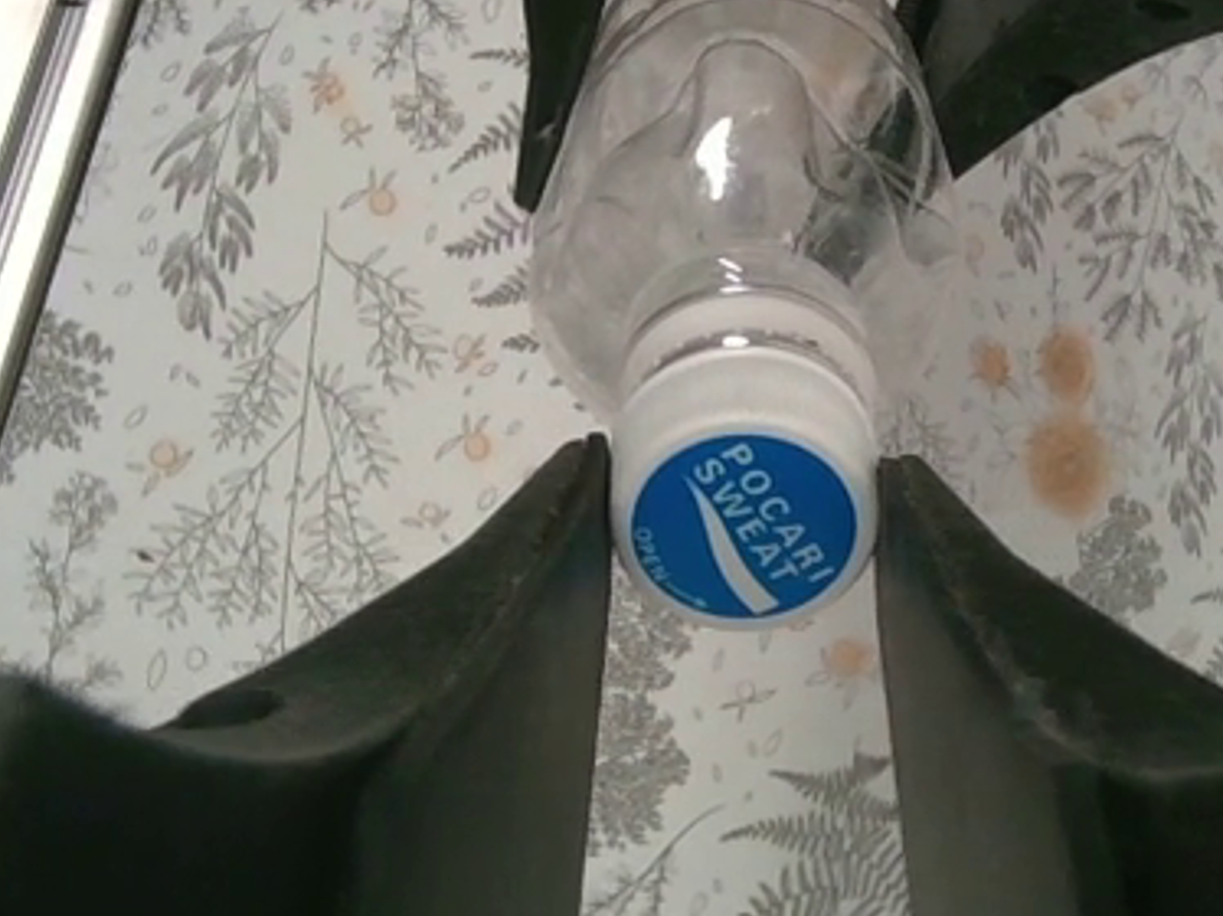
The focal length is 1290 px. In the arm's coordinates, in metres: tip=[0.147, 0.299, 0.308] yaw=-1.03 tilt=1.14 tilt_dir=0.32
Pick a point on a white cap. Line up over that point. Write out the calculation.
White cap: pixel (747, 433)
Where the gripper would land: (743, 480)
Offset right in the image: about -0.007 m
Offset up in the image: about 0.003 m
Image right, in the arm's axes = (cos(yaw), sin(yaw)) = (cos(-1.03), sin(-1.03)) = (0.515, -0.857)
Image up, in the arm's axes = (-sin(yaw), cos(yaw)) = (0.857, 0.515)
Move = offset right * image right + offset up * image up = -0.007 * (0.515, -0.857) + 0.003 * (0.857, 0.515) = (-0.001, 0.008) m
Goal = tip + move = (0.147, 0.299) + (-0.001, 0.008) = (0.146, 0.307) m
Length of the move = sqrt((-0.001)^2 + 0.008^2) = 0.008 m
Lined up before the move (within 0.02 m)? 0.008 < 0.02, so yes
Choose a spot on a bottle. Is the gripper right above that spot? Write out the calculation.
Bottle: pixel (740, 230)
Where the gripper would land: (743, 480)
Offset right in the image: about 0.003 m
Offset up in the image: about 0.033 m
Image right, in the arm's axes = (cos(yaw), sin(yaw)) = (cos(-1.03), sin(-1.03)) = (0.515, -0.857)
Image up, in the arm's axes = (-sin(yaw), cos(yaw)) = (0.857, 0.515)
Move = offset right * image right + offset up * image up = 0.003 * (0.515, -0.857) + 0.033 * (0.857, 0.515) = (0.030, 0.014) m
Goal = tip + move = (0.147, 0.299) + (0.030, 0.014) = (0.177, 0.313) m
Length of the move = sqrt(0.030^2 + 0.014^2) = 0.033 m
Lined up (within 0.02 m)? 0.033 >= 0.02, so no
